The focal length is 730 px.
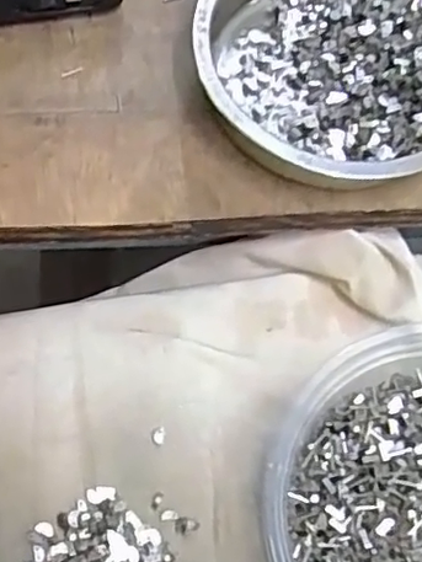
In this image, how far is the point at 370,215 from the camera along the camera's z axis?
1.042ft

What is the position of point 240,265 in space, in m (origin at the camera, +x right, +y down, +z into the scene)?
(0.013, -0.007, 0.338)

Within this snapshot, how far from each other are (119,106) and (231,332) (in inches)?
4.21

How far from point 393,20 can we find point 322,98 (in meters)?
0.04

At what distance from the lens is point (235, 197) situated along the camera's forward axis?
306 mm

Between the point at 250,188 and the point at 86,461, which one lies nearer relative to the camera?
the point at 86,461

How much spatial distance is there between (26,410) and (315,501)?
0.382 feet

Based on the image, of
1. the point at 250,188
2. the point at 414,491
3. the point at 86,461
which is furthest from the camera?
the point at 250,188

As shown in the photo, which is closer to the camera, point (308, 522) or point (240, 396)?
point (308, 522)

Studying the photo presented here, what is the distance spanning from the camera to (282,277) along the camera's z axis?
0.34 metres

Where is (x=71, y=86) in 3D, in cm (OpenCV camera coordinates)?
(-6.0, -8.3, 31.5)

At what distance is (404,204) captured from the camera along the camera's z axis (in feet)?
1.04

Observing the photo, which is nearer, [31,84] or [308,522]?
[308,522]

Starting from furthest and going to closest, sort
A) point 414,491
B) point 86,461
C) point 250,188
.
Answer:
point 250,188
point 86,461
point 414,491

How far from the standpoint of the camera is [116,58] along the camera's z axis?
0.33m

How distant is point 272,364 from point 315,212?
6.5 cm

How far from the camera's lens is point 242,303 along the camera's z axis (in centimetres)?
32.4

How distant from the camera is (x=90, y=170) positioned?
30.2 cm

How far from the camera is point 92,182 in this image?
0.30m

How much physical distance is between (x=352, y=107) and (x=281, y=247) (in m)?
0.07

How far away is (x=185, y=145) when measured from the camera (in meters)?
0.31

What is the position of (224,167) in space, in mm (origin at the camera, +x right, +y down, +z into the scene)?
(5, -47, 311)

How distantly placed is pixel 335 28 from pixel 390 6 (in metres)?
0.02
